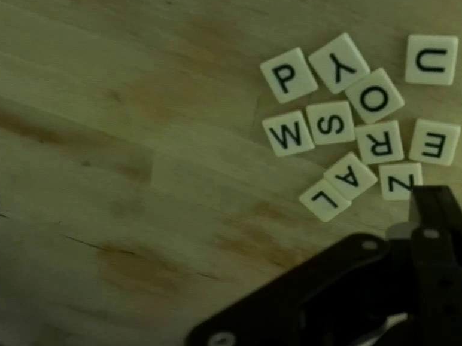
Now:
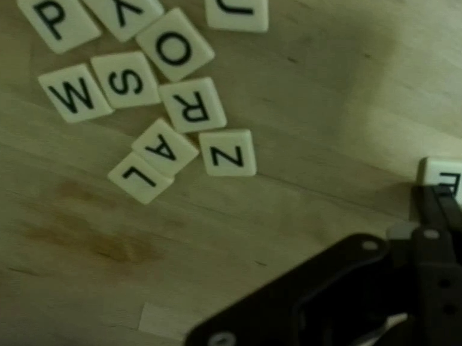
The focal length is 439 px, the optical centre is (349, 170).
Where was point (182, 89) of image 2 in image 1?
[374, 130]
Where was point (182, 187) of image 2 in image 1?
[357, 209]
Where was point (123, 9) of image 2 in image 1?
[341, 69]
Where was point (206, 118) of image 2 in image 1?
[389, 152]
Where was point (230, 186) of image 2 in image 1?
[396, 208]
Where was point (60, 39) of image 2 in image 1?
[286, 92]
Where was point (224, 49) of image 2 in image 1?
[411, 98]
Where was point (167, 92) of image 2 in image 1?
[362, 132]
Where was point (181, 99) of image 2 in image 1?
[372, 137]
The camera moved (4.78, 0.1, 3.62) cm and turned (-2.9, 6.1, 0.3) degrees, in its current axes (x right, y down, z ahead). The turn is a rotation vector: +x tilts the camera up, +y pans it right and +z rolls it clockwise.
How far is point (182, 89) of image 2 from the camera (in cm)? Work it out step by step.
Same point in image 1: (374, 130)
Lens distortion: small
With the camera's turn undone = (374, 130) rotated by (2.9, -6.1, -0.3) degrees = (327, 107)
Shift in x = 327 - 182 = 145 px
Pixels from centre = 327 - 349 = -22 px
Depth = (focal length × move right - pixels from centre × move ahead) / shift = (439 × 4.78 - (-22) × 3.62) / 145 = (2098.42 - (-79.64)) / 145 = 2178.06 / 145 = 15.0 cm
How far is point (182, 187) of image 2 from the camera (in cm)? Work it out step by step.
Same point in image 1: (357, 209)
Lens distortion: small
With the camera's turn undone = (357, 209) rotated by (2.9, -6.1, -0.3) degrees = (310, 187)
Shift in x = 310 - 182 = 128 px
Pixels from centre = 310 - 349 = -39 px
Depth = (focal length × move right - pixels from centre × move ahead) / shift = (439 × 4.78 - (-39) × 3.62) / 128 = (2098.42 - (-141.18)) / 128 = 2239.6 / 128 = 17.5 cm
